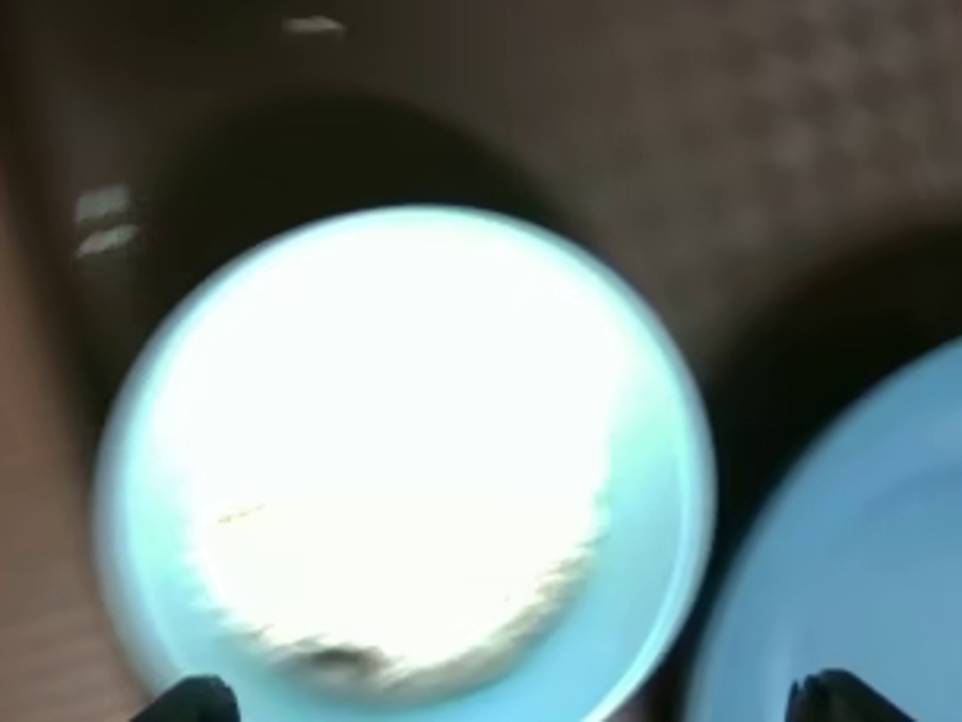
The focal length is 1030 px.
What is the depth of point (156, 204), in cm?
23.9
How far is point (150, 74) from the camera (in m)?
0.24
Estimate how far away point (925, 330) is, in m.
0.28
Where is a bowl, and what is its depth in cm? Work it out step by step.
Position in the image: (416, 343)
Opposite edges: (155, 333), (663, 655)
Span in the image = sqrt((663 - 155)**2 + (655 - 333)**2) = 601 px
Actual span ~ 12.2 cm
Depth = focal length * actual span / span in the image = 1030 * 12.2 / 601 = 20.9 cm
